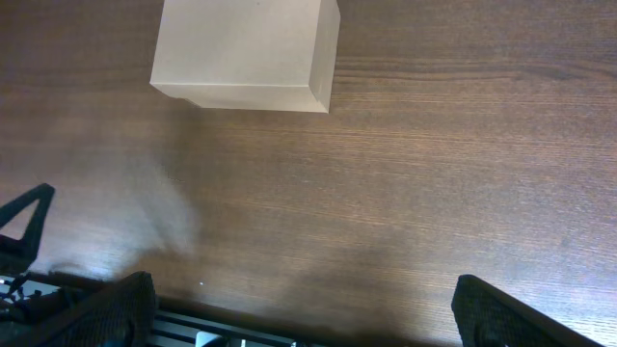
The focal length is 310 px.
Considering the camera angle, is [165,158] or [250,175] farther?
[165,158]

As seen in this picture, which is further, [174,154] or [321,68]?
[174,154]

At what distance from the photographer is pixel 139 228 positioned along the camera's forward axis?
46.9 centimetres

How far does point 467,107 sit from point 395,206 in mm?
142

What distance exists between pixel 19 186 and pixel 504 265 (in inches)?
29.72

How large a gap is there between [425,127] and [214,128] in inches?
11.27

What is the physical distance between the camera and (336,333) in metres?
0.37

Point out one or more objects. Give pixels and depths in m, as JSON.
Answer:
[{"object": "box", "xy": [246, 48], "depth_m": 0.332}]

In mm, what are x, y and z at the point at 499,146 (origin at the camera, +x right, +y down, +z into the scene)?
(218, -29, 348)

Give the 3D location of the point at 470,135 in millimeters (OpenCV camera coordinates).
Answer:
(190, -43, 357)

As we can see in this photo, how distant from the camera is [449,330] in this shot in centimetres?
34.2

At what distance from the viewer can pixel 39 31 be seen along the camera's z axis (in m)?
0.58

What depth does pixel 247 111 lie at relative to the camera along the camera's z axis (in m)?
0.44

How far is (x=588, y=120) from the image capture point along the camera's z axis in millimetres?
328

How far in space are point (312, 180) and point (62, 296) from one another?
0.39 m

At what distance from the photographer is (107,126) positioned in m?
0.51

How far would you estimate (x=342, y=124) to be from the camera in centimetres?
40.0

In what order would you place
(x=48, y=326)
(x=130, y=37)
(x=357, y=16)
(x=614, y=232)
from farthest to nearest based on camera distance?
(x=130, y=37) → (x=357, y=16) → (x=614, y=232) → (x=48, y=326)
